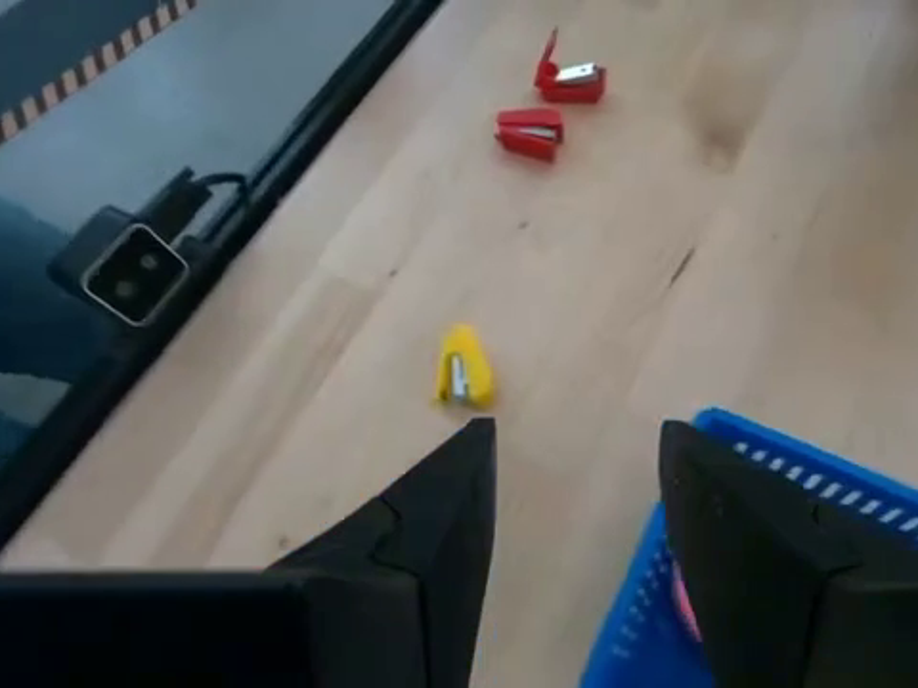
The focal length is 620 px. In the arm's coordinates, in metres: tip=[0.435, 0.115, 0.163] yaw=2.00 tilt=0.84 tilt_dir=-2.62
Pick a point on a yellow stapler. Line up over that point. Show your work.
Yellow stapler: at (461, 369)
Spot straight below the gripper: (592, 574)
Gap right in the image ≈ -0.058 m
Gap up in the image ≈ 0.090 m
Image right, in the arm's axes = (cos(yaw), sin(yaw)) = (cos(2.00), sin(2.00)) = (-0.416, 0.909)
Image up, in the arm's axes = (-sin(yaw), cos(yaw)) = (-0.909, -0.416)
Move = gap right · image right + gap up · image up = -0.058 · (-0.416, 0.909) + 0.090 · (-0.909, -0.416) = (-0.058, -0.090) m
Goal = tip + move = (0.435, 0.115) + (-0.058, -0.090) = (0.377, 0.025) m
Length of the move = √((-0.058)² + (-0.090)²) = 0.107 m
Lined up already (within 0.02 m)? 0.107 ≥ 0.02, so no
